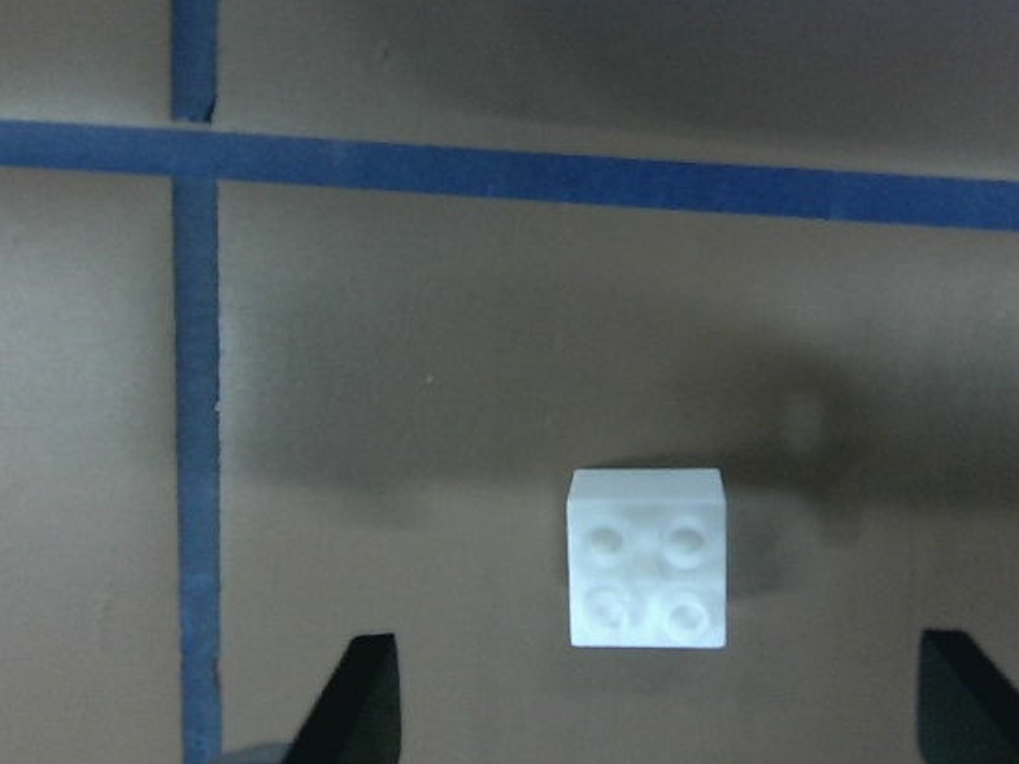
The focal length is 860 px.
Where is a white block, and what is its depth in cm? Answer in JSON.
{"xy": [648, 529], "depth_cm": 17.1}
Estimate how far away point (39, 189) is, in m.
0.19
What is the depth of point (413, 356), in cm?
18.8
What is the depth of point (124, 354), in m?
0.19
